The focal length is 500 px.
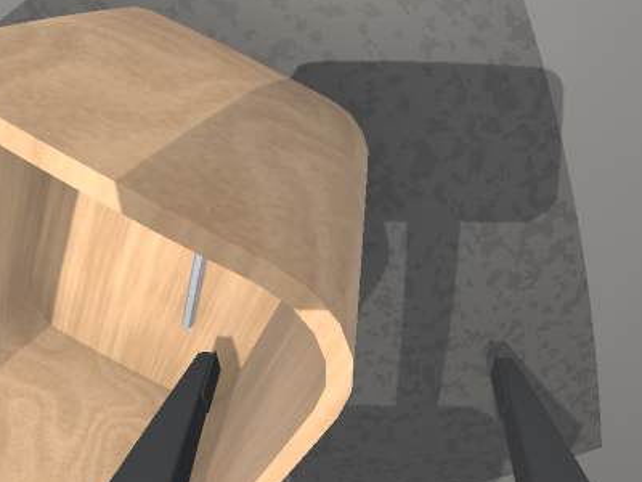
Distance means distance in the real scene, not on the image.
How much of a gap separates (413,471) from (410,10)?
18.5 cm

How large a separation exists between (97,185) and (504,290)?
0.443ft

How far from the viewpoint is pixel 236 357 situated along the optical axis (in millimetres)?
177

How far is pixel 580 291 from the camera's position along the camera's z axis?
0.153m

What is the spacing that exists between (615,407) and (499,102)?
0.142 metres

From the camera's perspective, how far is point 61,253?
0.541 feet

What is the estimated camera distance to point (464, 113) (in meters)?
0.131

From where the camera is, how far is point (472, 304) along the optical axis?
16.0 cm

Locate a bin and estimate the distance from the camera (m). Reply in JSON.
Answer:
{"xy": [74, 293], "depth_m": 0.173}

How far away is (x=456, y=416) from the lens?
0.185 meters

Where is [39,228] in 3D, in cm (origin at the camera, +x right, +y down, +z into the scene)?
(-10.1, -0.4, 16.0)

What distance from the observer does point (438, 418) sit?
0.612 ft

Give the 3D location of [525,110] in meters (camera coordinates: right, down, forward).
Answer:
(0.057, -0.036, 0.128)

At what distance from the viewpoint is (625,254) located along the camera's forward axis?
0.146 meters
